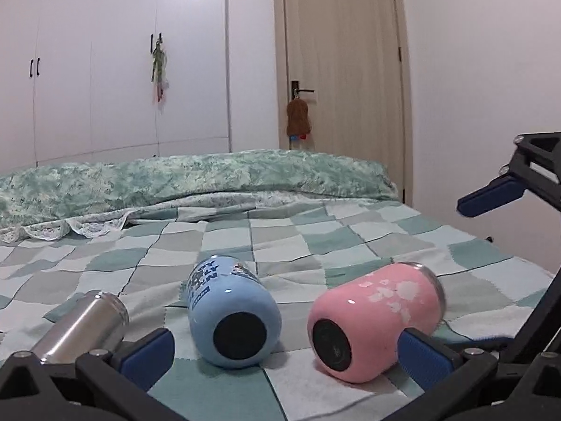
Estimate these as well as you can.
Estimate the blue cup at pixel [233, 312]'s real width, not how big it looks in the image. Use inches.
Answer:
3.0
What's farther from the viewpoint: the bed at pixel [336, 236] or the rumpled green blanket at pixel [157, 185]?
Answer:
rumpled green blanket
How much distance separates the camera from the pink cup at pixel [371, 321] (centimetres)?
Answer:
24.9
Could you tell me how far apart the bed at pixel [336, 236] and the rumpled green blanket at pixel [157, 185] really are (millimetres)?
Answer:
536
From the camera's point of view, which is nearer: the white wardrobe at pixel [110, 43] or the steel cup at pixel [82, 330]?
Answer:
steel cup
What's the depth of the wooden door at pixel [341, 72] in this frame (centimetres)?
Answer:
204.5
